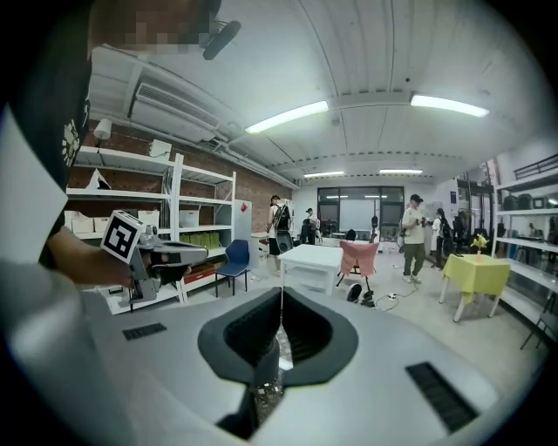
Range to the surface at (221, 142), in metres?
2.069 metres
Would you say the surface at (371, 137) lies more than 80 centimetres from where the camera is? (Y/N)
Y
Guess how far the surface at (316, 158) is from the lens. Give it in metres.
3.318 metres
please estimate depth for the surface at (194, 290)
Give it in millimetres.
1733 millimetres
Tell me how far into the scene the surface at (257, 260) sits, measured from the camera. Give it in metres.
3.032 metres
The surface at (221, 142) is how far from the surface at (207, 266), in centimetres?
226.6 centimetres
